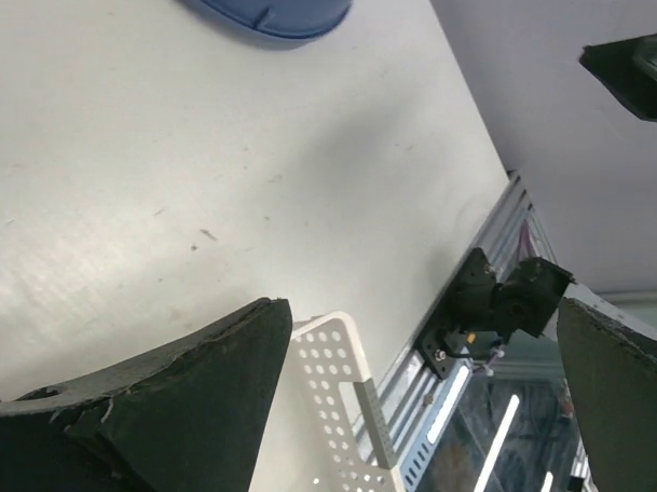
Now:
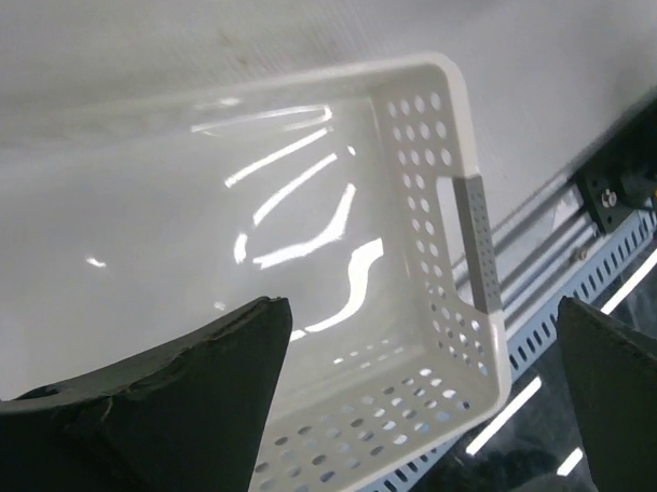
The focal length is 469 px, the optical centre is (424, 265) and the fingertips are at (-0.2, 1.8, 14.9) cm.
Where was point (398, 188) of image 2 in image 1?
[305, 390]
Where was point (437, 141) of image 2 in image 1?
[338, 359]
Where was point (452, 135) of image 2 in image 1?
[350, 355]
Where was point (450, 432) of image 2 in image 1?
out of view
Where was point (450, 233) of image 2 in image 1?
[352, 417]
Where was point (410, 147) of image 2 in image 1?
[315, 362]
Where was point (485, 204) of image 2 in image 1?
[377, 394]
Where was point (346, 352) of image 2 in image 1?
out of view
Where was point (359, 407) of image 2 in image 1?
out of view
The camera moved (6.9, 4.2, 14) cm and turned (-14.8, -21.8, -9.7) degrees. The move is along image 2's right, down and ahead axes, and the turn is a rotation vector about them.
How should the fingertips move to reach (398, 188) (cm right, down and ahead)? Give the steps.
In image 1: (305, 390)
Lens distortion: small
Without the rotation = (305, 390) rotated by (14.8, 21.8, 9.7) degrees = (479, 258)
Parallax in x = 479 - 398 = 81 px
Pixels from centre = 479 - 424 = 55 px
Depth = (focal length · move right - pixels from centre · move ahead) / parallax = (469 · 6.9 - 55 · 14) / 81 = (3236.1 - 770) / 81 = 2466.1 / 81 = 30.4 cm
Right of the camera = (x - centre x) · depth / focal length = (398 - 424) · 30.4 / 469 = -1.7 cm
Down from the camera = (y - centre y) · depth / focal length = (188 - 265) · 30.4 / 469 = -5.0 cm
From the fingertips = (right, down, depth) - fingertips = (-1.7, -5.0, 30.4) - (-0.2, 1.8, 14.9) = (-1.5, -6.8, 15.5) cm
Between the fingers? no
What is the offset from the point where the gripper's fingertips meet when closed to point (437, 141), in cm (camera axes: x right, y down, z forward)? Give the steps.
In image 1: (338, 359)
Lens distortion: small
Without the rotation = (338, 359) rotated by (14.8, 21.8, 9.7) degrees = (515, 235)
Parallax in y = 235 - 141 = 94 px
Pixels from centre = 235 - 265 = -30 px
Depth = (focal length · move down - pixels from centre · move ahead) / parallax = (469 · 4.2 - (-30) · 14) / 94 = (1969.8 - (-420)) / 94 = 2389.8 / 94 = 25.4 cm
Right of the camera = (x - centre x) · depth / focal length = (437 - 424) · 25.4 / 469 = 0.7 cm
Down from the camera = (y - centre y) · depth / focal length = (141 - 265) · 25.4 / 469 = -6.7 cm
From the fingertips = (right, down, depth) - fingertips = (0.7, -6.7, 25.4) - (-0.2, 1.8, 14.9) = (0.9, -8.5, 10.5) cm
Between the fingers? no
